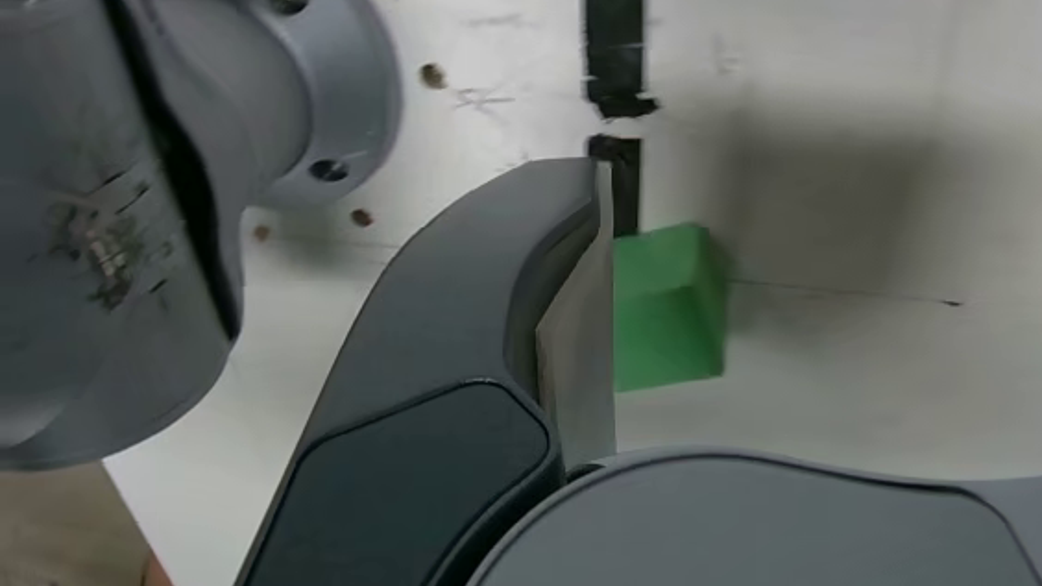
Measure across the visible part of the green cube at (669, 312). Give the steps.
Actual size ≈ 5.5 cm
Edges: (669, 228), (669, 383)
Size in the image = 383 − 228 = 155 px
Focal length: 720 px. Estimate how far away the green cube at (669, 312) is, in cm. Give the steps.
Depth = focal length × actual size / size in the image = 720 × 5.5 / 155 = 25.5 cm
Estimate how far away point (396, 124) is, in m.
0.260
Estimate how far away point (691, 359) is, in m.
0.249
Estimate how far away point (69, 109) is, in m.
0.145
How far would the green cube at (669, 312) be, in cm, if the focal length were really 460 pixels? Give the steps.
Depth = focal length × actual size / size in the image = 460 × 5.5 / 155 = 16.3 cm
